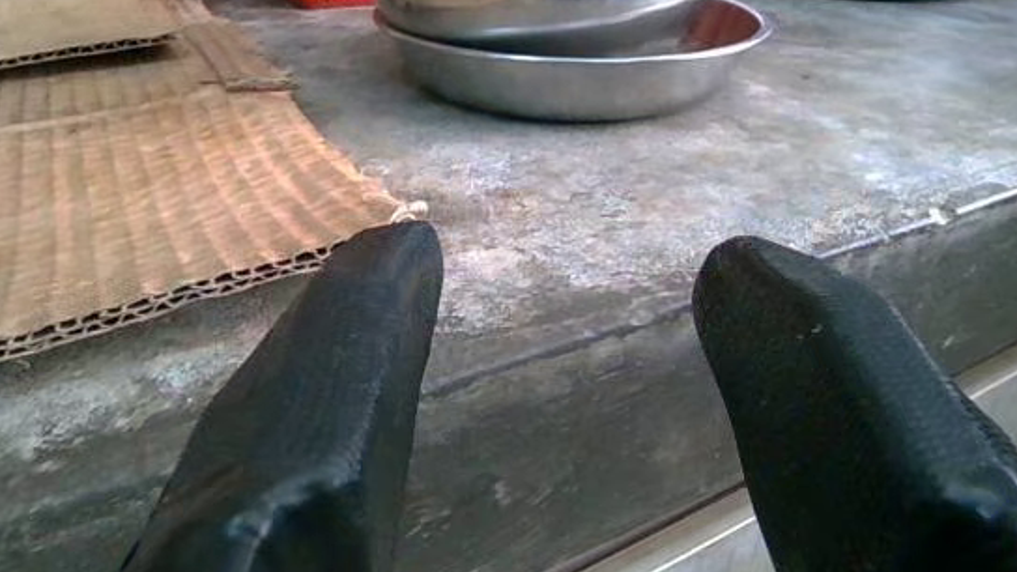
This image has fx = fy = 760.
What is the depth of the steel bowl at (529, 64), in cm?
29.4
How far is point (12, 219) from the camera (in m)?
0.19
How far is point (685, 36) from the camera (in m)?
0.31
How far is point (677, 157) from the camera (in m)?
0.26
